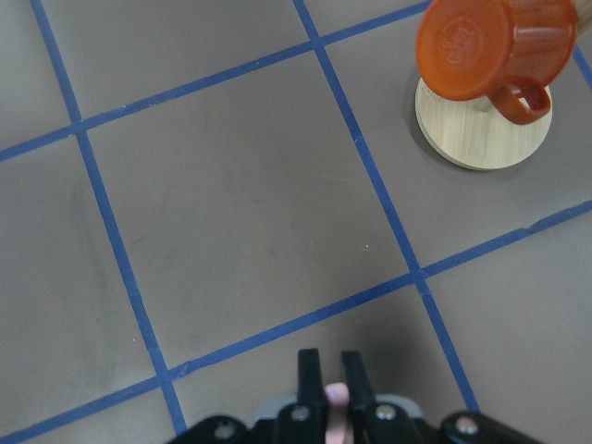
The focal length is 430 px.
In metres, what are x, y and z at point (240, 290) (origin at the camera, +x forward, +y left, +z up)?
(0.376, 0.053, -0.063)

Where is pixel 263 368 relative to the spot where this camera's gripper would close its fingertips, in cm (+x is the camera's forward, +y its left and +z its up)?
(20.7, 4.4, -6.8)

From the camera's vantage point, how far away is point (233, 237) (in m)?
0.38

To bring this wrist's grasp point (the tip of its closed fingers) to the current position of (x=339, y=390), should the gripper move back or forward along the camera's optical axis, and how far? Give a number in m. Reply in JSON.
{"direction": "back", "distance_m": 0.027}

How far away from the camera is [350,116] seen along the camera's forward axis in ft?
1.32

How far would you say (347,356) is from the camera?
0.15m

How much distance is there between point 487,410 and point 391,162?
23.2 cm

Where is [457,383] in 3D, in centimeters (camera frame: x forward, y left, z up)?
(37.0, -13.5, -14.2)

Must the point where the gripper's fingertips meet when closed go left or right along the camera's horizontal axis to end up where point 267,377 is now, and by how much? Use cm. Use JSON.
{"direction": "left", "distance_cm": 4.0}

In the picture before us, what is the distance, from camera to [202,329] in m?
0.37

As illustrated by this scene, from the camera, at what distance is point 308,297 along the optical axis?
1.237 feet

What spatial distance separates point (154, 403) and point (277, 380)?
0.342ft

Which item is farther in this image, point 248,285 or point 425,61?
point 248,285

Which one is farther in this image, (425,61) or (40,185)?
(40,185)

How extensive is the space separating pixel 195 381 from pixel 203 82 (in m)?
0.27

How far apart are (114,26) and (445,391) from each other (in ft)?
1.49

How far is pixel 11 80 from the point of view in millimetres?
400

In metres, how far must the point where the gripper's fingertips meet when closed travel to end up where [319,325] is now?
0.22

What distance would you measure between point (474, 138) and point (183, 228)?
0.908 feet

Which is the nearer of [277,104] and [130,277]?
[130,277]

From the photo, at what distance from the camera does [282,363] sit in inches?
14.49

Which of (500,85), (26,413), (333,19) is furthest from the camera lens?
(333,19)

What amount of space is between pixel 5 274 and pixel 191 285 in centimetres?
16.3

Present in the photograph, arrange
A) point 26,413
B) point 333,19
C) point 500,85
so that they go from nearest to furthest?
point 500,85 < point 26,413 < point 333,19

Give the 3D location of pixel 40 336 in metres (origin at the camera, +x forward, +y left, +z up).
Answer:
(0.366, 0.224, -0.101)

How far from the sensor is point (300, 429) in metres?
0.11

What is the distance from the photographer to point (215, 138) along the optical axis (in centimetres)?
39.7
